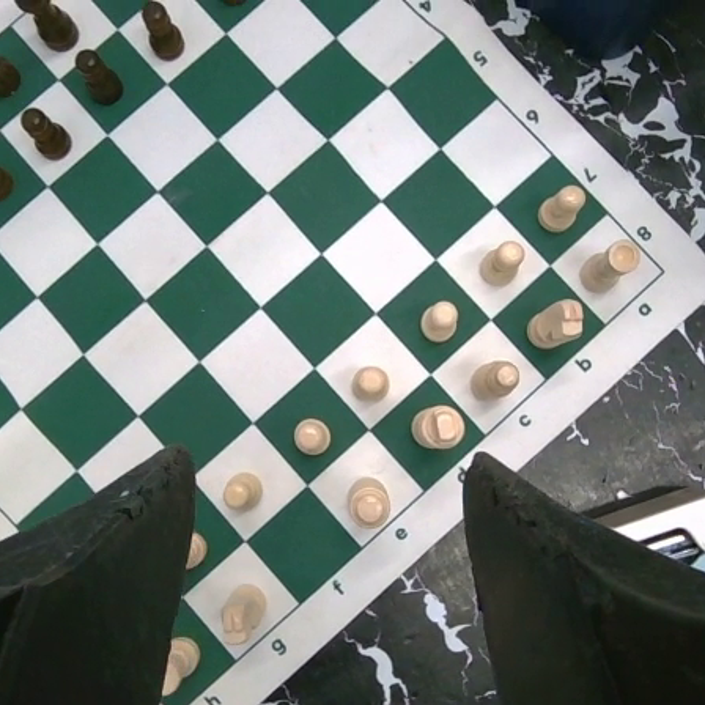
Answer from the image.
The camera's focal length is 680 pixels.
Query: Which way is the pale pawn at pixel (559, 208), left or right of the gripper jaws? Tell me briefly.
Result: right
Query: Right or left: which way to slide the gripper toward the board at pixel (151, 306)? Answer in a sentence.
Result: I'm going with left.
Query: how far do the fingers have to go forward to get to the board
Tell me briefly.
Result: Close to 14.4 cm.
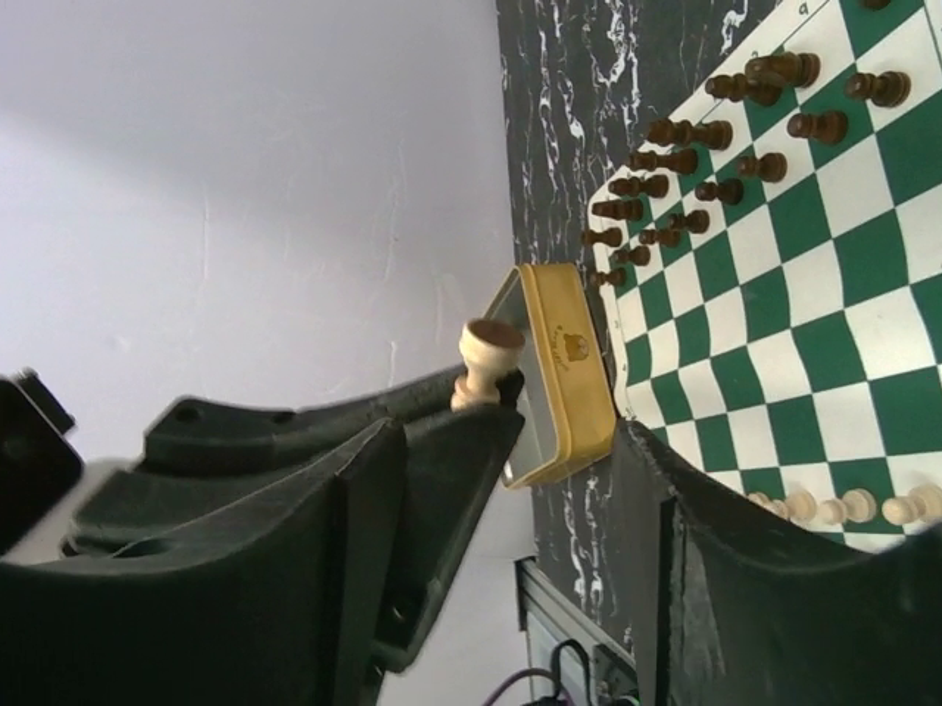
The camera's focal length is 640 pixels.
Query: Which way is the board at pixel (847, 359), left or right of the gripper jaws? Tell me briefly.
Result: right
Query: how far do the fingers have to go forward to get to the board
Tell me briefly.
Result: Close to 12.0 cm.
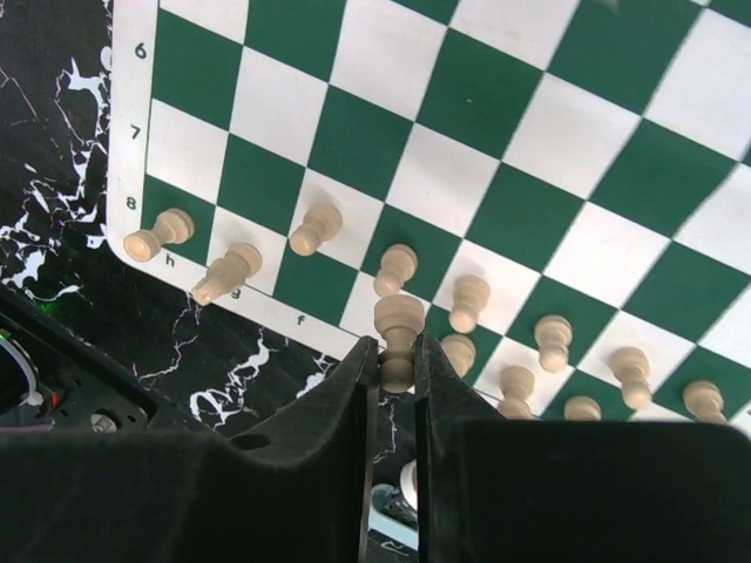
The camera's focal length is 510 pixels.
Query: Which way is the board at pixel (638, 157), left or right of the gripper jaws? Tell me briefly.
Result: right
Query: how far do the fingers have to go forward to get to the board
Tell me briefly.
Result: Close to 7.2 cm.
